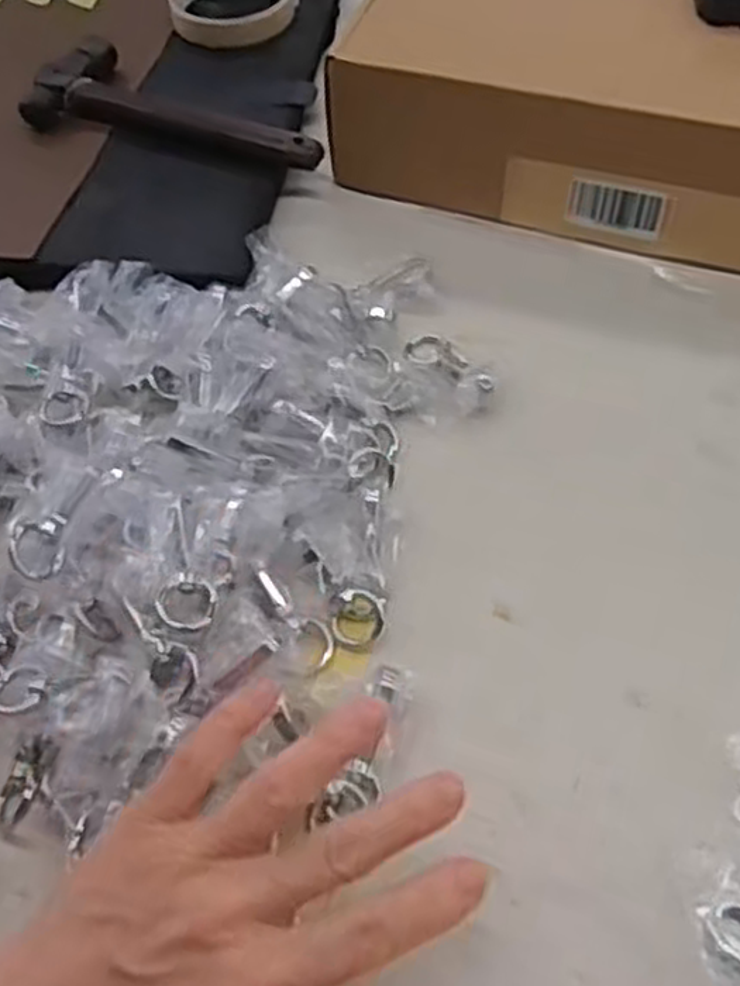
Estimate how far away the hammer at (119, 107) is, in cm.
61.7
